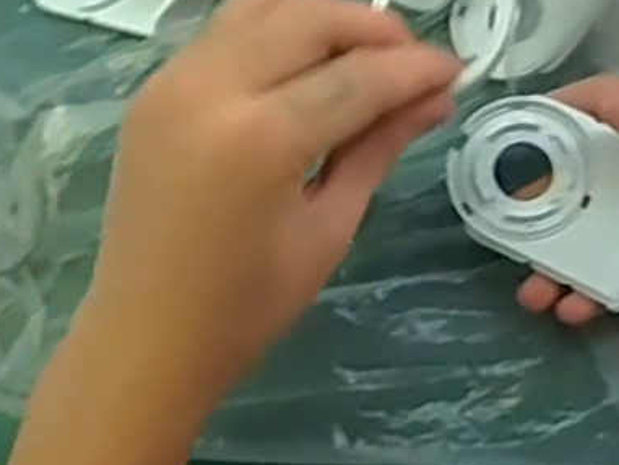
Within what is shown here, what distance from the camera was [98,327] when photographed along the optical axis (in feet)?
0.957

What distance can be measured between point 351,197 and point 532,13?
5.91 inches

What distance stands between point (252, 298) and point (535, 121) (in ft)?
0.452

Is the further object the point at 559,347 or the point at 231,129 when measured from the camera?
the point at 559,347

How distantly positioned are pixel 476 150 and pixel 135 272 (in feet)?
0.444

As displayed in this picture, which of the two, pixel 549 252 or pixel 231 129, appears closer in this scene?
pixel 231 129

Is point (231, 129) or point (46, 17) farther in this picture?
point (46, 17)

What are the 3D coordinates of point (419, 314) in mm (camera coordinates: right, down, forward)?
(41, 30, 372)

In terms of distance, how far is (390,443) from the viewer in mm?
371

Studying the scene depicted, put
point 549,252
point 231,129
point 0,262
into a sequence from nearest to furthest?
1. point 231,129
2. point 549,252
3. point 0,262

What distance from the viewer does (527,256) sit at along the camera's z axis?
1.138 feet

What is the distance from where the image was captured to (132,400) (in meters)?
0.293

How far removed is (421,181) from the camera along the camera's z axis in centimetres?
39.2

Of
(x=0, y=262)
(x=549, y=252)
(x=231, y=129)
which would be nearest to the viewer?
(x=231, y=129)

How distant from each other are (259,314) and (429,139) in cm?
14.1

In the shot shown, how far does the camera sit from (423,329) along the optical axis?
1.219ft

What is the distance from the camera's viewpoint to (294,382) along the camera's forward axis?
37.5 centimetres

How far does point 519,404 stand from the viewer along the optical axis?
36.8cm

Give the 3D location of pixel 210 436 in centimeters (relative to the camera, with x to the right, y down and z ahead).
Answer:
(-3.5, 7.2, 37.1)

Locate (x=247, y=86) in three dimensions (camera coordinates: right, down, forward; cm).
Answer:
(-1.6, -3.8, 26.1)

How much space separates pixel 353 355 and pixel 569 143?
0.110 meters

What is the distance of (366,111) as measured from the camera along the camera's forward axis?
26.9cm
